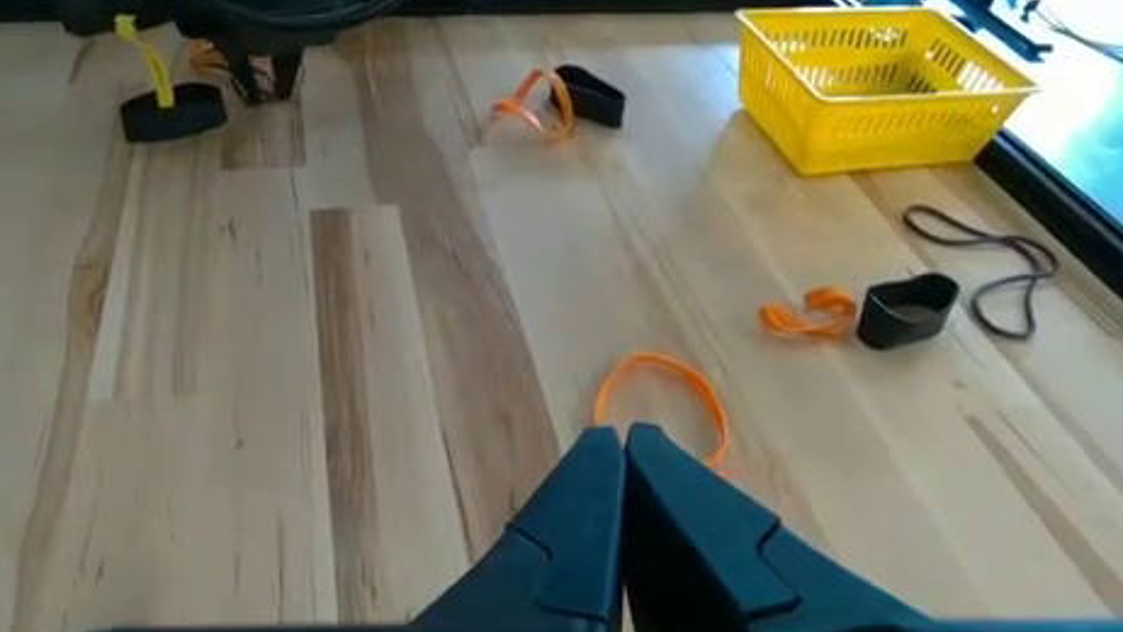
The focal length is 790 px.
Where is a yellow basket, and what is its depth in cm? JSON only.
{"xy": [861, 103], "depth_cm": 42.9}
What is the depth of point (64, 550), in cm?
25.7
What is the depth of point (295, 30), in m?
0.343
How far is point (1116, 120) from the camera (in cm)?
246.6
